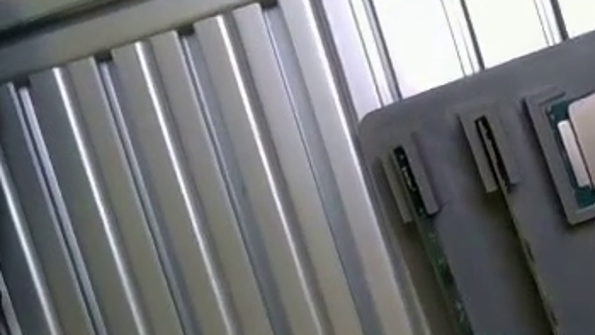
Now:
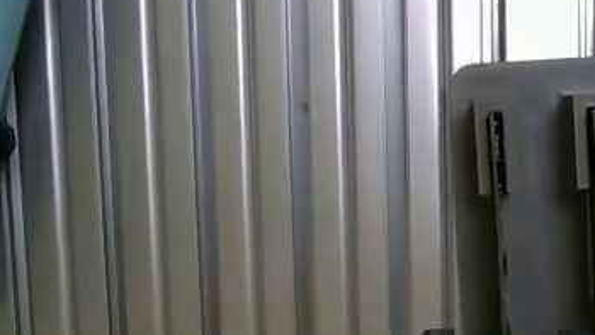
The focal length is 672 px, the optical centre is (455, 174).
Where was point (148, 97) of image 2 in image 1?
[107, 221]
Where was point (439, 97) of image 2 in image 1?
[355, 147]
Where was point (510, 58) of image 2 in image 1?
[405, 95]
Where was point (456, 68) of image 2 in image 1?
[361, 118]
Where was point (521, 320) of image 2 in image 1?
[482, 321]
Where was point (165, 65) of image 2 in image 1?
[113, 189]
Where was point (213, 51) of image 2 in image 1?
[150, 165]
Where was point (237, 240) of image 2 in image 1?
[217, 323]
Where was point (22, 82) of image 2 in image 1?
out of view
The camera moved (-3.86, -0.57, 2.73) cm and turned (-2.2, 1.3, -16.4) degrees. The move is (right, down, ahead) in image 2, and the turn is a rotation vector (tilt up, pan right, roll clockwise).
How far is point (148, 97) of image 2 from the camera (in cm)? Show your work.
Match in image 1: (107, 221)
Lens distortion: small
Without the rotation = (107, 221) rotated by (2.2, -1.3, 16.4) degrees = (92, 92)
Disparity in x = 92 - 148 = -56 px
Pixels from centre = 92 - 455 = -363 px
Depth = (focal length * move right - pixels from centre * move ahead) / disparity = (672 * (-3.86) - (-363) * 2.73) / (-56) = (-2593.92 - (-990.99)) / (-56) = -1602.93 / (-56) = 28.6 cm
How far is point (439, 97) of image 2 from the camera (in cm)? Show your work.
Match in image 1: (355, 147)
Lens distortion: small
Without the rotation = (355, 147) rotated by (2.2, -1.3, 16.4) degrees = (355, 92)
Disparity in x = 355 - 439 = -84 px
Pixels from centre = 355 - 455 = -100 px
Depth = (focal length * move right - pixels from centre * move ahead) / disparity = (672 * (-3.86) - (-100) * 2.73) / (-84) = (-2593.92 - (-273)) / (-84) = -2320.92 / (-84) = 27.6 cm
